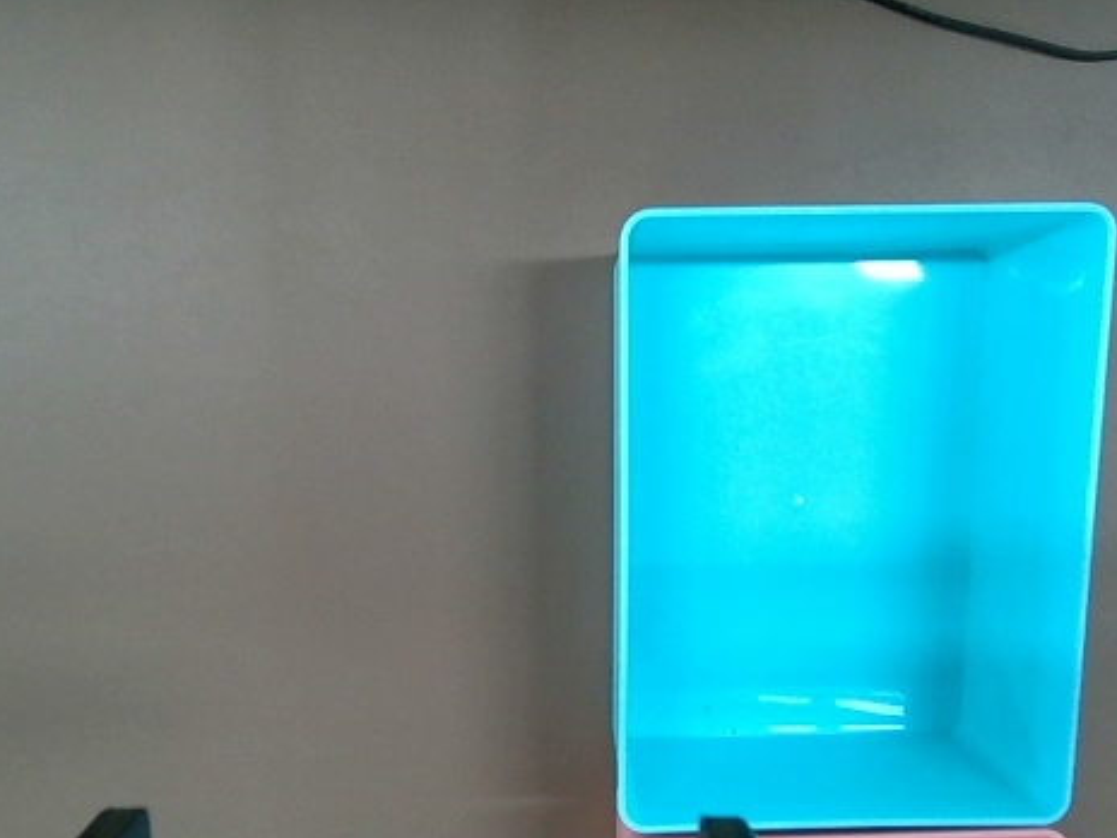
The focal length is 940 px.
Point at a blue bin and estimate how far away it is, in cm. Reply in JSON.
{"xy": [860, 391], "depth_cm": 55.4}
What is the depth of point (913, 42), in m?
0.527
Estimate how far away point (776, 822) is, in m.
0.480
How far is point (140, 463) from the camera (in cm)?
56.2
